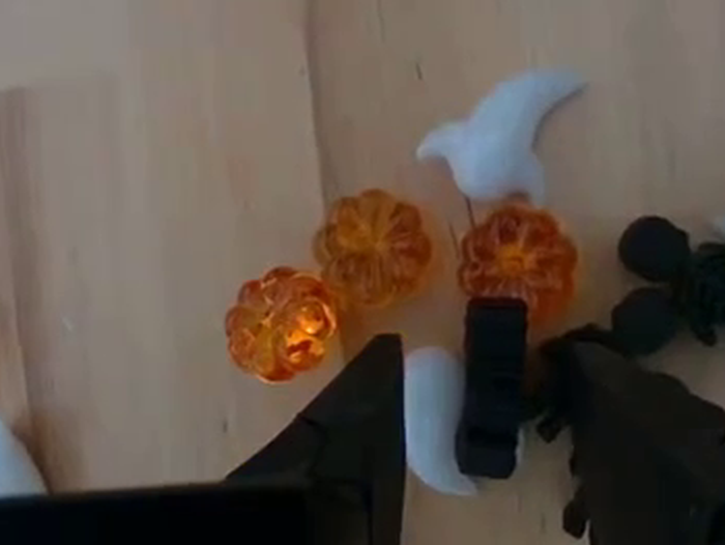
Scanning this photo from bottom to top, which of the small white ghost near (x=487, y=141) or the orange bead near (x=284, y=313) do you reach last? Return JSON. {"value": "the small white ghost"}
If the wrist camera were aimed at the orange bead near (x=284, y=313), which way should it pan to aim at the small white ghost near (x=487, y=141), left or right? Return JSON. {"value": "right"}
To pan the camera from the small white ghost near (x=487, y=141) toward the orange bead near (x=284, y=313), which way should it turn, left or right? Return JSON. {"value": "left"}
